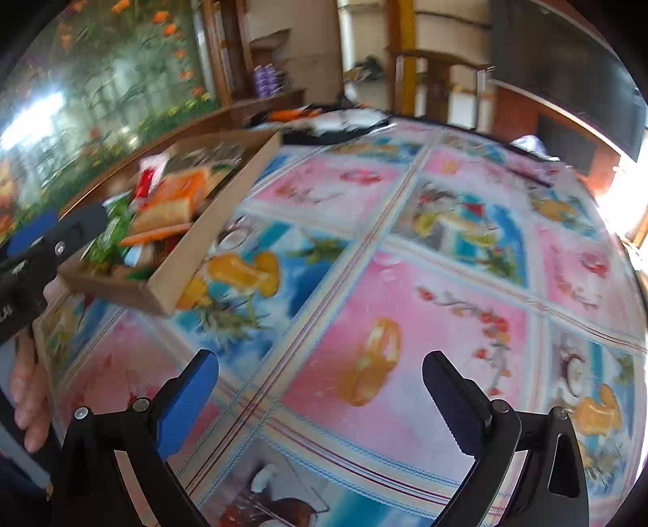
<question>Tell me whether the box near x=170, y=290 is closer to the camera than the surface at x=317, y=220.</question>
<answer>Yes</answer>
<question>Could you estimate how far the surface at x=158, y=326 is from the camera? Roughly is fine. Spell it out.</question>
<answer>Fifteen centimetres</answer>
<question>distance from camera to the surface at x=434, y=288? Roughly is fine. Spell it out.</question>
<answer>Fifteen centimetres</answer>
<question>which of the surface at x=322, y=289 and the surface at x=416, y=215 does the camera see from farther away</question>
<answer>The surface at x=416, y=215</answer>
